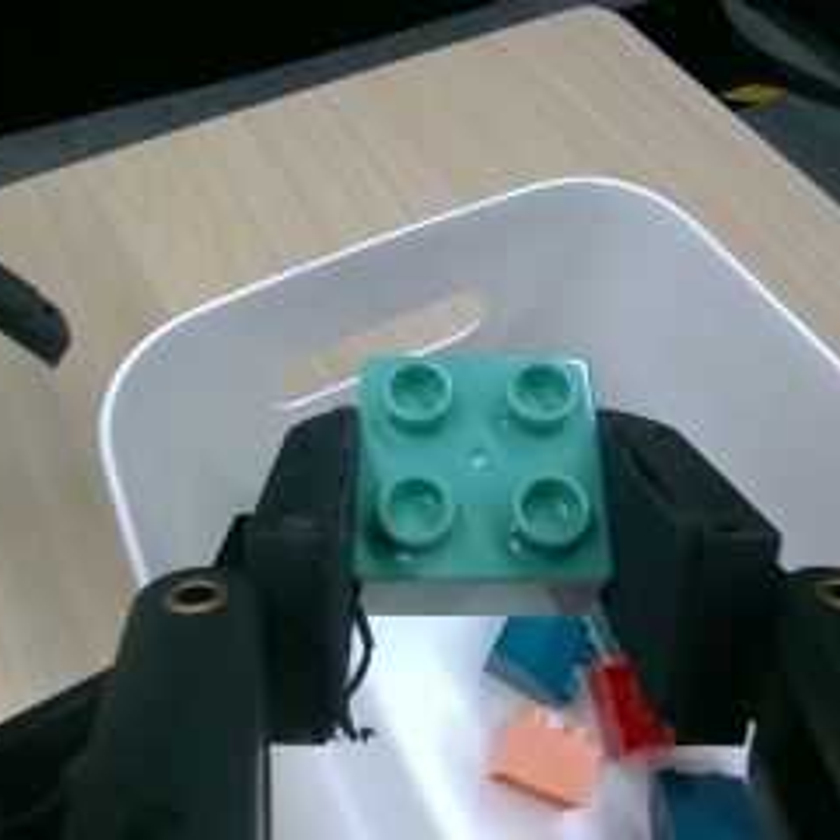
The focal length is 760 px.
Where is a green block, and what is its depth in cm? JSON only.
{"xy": [477, 533], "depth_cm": 9.2}
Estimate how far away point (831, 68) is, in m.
1.539
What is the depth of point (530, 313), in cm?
27.9
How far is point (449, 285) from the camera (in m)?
0.247
